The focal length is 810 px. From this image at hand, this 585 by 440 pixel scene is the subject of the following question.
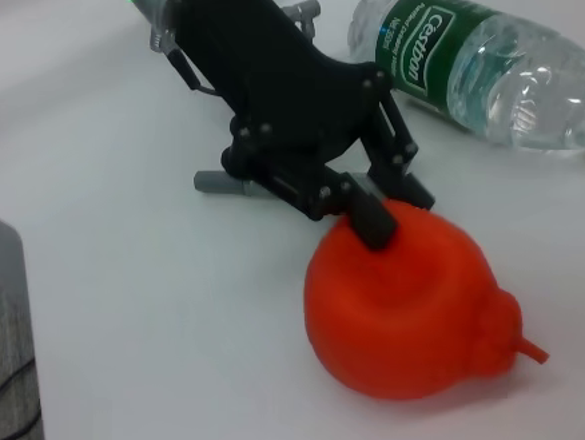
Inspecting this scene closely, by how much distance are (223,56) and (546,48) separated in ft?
0.516

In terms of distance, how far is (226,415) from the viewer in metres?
0.366

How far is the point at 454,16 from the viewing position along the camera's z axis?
0.410 metres

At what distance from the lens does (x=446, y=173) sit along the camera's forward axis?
42.3 centimetres

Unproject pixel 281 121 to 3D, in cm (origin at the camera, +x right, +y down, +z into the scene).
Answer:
(-0.5, -3.9, 32.1)

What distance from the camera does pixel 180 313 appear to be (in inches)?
16.31

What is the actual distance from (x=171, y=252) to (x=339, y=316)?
16.2cm

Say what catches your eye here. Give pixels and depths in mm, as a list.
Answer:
- orange (414, 305): 303 mm

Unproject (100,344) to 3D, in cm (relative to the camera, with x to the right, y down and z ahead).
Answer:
(-9.8, 6.3, 41.7)

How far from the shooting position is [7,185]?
53.1 centimetres

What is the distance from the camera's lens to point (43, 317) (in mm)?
443

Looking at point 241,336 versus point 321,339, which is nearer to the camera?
point 321,339

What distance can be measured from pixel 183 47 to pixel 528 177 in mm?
181

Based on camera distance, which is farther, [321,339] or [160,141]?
[160,141]

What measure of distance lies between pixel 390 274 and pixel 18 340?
4.283ft

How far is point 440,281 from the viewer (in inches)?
12.01

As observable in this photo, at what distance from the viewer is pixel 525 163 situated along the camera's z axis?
16.21 inches

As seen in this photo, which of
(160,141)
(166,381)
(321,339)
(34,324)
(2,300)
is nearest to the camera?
(321,339)
